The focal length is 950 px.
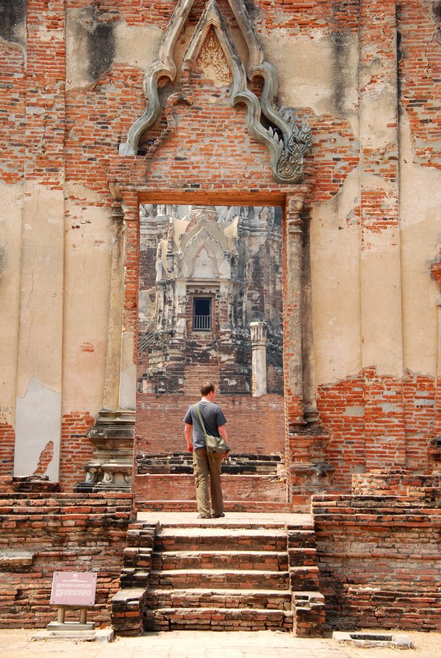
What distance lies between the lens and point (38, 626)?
26.2 ft

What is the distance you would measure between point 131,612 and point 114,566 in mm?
1002

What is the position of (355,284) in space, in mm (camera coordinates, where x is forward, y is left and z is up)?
(11922, -1686, 561)

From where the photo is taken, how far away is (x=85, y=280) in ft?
38.9

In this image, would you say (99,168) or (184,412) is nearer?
(99,168)

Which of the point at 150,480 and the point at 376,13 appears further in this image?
the point at 150,480

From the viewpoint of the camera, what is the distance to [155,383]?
107ft

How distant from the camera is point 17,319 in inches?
464

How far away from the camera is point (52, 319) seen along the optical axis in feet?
38.5

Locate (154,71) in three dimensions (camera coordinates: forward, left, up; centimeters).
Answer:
(1204, 84, 326)

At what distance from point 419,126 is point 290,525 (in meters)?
5.92

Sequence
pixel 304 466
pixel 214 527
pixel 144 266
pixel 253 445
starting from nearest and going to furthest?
pixel 214 527, pixel 304 466, pixel 253 445, pixel 144 266

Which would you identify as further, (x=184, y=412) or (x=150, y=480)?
(x=184, y=412)

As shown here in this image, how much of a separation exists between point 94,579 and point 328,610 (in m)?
2.07

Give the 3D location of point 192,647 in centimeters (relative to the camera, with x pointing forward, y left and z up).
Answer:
(695, 21, -233)

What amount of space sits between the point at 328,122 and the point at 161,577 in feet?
21.4

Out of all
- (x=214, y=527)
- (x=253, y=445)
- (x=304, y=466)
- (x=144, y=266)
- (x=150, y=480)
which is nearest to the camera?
(x=214, y=527)

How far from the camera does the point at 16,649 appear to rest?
6.97 metres

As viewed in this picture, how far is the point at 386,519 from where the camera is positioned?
8.58m

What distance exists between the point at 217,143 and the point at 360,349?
3.16m

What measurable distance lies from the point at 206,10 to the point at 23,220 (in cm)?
355

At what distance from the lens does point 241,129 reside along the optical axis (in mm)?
12125

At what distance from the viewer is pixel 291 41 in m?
12.3
